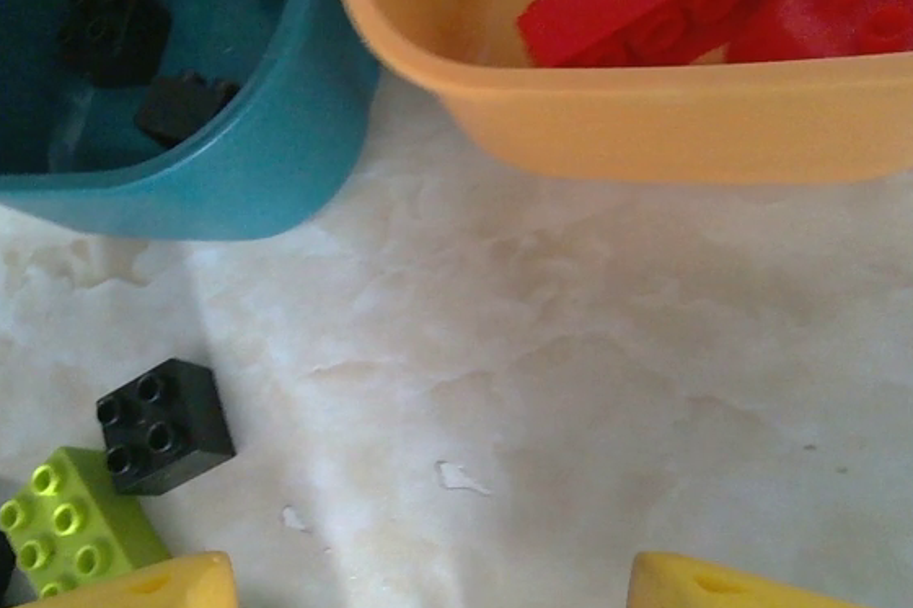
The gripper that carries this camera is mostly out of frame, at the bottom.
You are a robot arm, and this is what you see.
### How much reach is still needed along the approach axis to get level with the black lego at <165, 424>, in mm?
In the gripper's forward direction, the gap from the tips to the black lego at <165, 424> measures 90 millimeters.

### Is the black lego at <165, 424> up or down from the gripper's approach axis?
For pointing at the black lego at <165, 424>, the required vertical shift in the gripper frame is down.

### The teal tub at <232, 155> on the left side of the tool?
yes

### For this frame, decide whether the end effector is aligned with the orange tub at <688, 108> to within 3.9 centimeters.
no

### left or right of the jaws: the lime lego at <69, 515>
From the hand's current position, the lime lego at <69, 515> is to the left.

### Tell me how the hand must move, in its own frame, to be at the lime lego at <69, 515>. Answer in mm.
The TCP reaches the lime lego at <69, 515> after a tool-frame translation of 110 millimeters left, 60 millimeters down and 84 millimeters forward.

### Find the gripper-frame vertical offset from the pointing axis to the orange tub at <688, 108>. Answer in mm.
The up/down offset of the orange tub at <688, 108> from the tool axis, in the end effector's frame, is 60 millimeters up.

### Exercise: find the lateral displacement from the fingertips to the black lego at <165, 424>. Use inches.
The side offset from the fingertips to the black lego at <165, 424> works out to 3.0 inches left.

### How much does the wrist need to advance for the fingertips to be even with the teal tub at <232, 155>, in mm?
The gripper's remaining advance to be level with the teal tub at <232, 155> is 92 millimeters.

